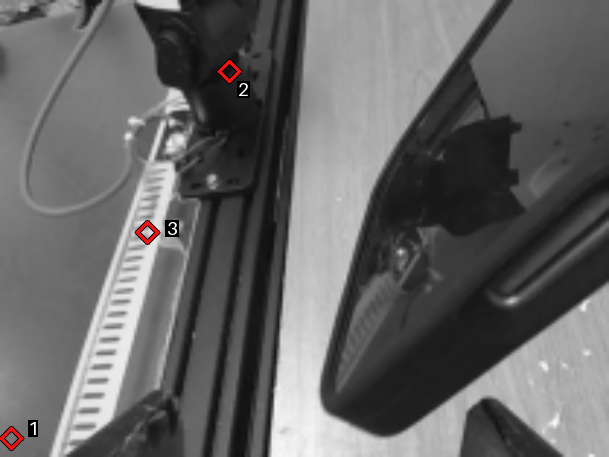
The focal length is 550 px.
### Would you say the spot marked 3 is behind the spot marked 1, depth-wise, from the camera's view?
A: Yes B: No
A

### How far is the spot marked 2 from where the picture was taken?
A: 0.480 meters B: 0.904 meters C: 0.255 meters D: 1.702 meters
A

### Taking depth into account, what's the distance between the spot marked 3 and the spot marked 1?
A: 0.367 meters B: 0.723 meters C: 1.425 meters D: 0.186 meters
D

